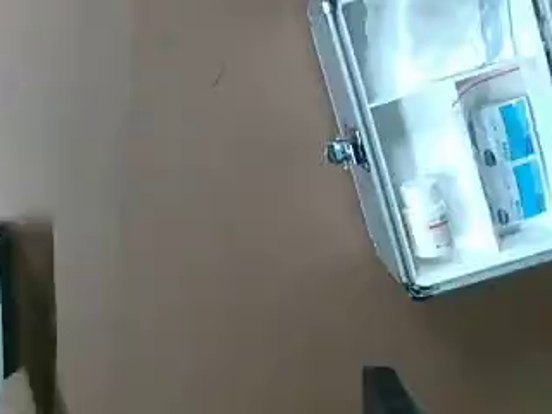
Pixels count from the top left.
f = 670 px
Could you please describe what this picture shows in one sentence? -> An open silver case with white compartments, holding a small white bottle and blue-and-white packaging, sits on a plain brown surface, with dark gripper parts at the edges of the view.
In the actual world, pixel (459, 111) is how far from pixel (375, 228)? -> 13 centimeters.
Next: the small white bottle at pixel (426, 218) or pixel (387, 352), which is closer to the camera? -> The small white bottle at pixel (426, 218).
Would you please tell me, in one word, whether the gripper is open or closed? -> Open
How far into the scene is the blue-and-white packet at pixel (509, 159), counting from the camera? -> 54 centimeters.
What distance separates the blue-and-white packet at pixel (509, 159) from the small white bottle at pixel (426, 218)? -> 8 centimeters.
